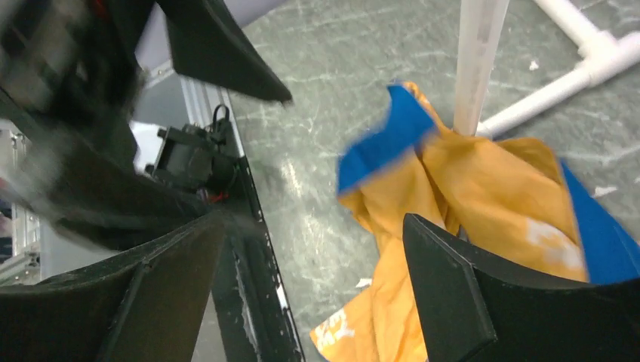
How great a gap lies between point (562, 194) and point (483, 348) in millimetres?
312

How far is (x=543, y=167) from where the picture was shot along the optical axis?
364 mm

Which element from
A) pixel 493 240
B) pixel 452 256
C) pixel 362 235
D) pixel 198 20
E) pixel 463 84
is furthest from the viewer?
pixel 362 235

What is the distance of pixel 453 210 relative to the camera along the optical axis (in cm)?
36.7

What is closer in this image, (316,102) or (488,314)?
(488,314)

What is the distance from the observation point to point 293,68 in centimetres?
55.5

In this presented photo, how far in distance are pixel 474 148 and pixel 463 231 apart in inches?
3.99

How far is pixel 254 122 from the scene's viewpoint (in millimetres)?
558

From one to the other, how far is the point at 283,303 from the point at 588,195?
0.407 meters

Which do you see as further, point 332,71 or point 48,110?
point 332,71

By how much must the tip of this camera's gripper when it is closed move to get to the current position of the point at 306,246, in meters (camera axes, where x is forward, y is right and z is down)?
(0.329, -0.023, 0.080)

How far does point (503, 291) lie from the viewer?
0.212 ft

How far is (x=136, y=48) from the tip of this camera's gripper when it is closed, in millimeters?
113

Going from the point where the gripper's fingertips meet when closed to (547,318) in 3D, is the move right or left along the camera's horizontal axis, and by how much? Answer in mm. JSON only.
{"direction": "right", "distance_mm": 41}

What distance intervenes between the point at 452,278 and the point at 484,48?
17.5cm

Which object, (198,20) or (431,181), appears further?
(431,181)

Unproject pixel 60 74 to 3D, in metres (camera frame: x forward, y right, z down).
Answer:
(0.109, -0.090, -0.036)

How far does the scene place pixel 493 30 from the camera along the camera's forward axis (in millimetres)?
193

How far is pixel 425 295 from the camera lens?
0.114 metres

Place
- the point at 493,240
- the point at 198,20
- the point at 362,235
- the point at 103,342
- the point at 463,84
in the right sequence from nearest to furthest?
the point at 103,342
the point at 198,20
the point at 463,84
the point at 493,240
the point at 362,235

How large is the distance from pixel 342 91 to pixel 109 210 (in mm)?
444

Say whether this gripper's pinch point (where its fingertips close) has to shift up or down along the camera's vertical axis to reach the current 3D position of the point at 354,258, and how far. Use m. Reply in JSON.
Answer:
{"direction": "down", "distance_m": 0.090}

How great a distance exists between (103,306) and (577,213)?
43.6 cm

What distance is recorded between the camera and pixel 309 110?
526mm

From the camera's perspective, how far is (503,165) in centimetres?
33.5

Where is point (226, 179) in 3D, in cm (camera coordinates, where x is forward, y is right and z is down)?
(51.6, -15.6, -0.1)

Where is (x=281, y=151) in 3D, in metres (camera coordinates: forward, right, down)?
(0.529, -0.072, -0.046)
